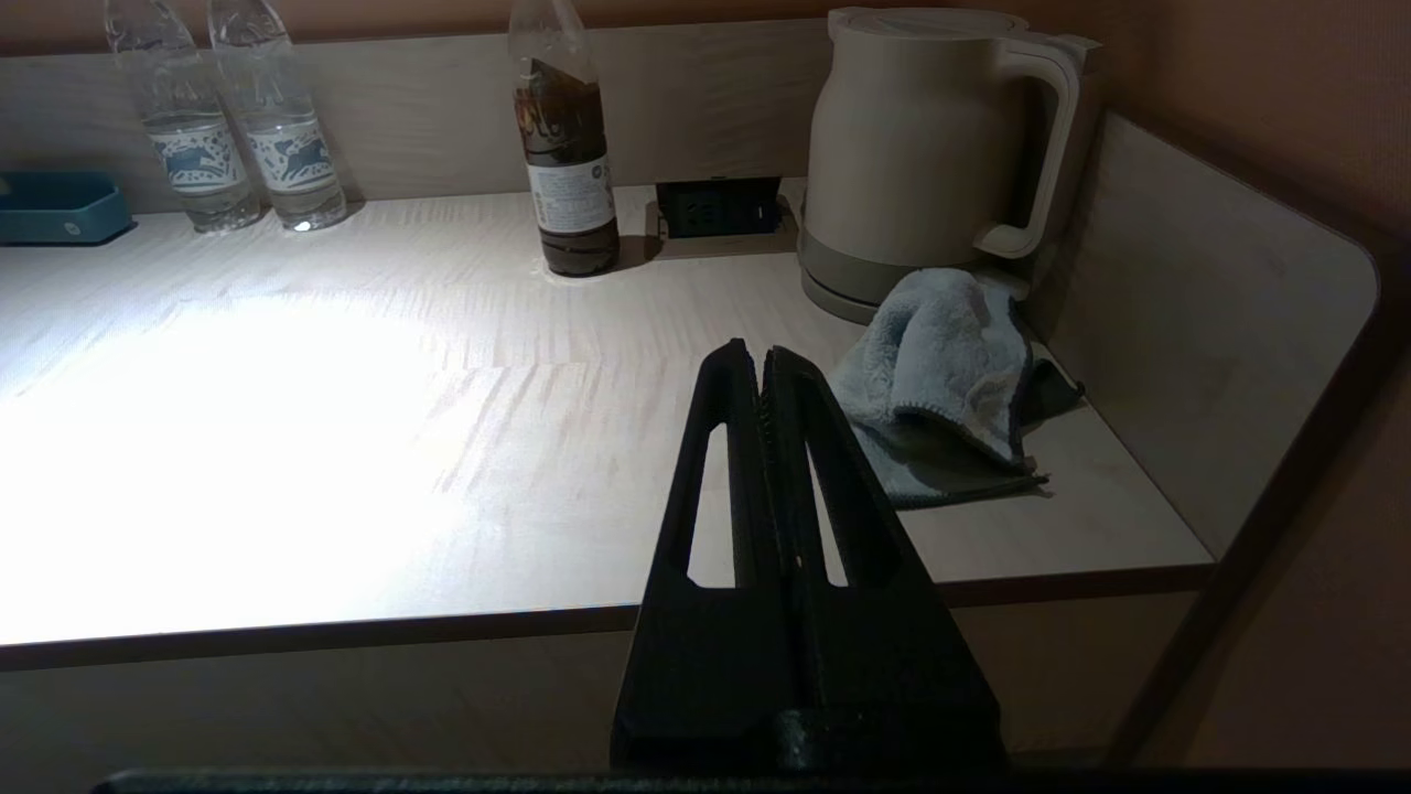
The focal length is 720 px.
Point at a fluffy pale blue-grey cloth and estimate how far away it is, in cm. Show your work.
Position in the image: (933, 371)
Opposite edges: (914, 272), (952, 502)
Span in pixels = √((952 − 914)² + (502 − 272)²) = 233 px
Real span ≈ 12.6 cm
Depth = focal length × real span ÷ span in pixels = 720 × 12.6 ÷ 233 = 38.9 cm
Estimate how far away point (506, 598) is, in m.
0.337
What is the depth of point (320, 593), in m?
0.341
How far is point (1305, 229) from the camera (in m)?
0.278
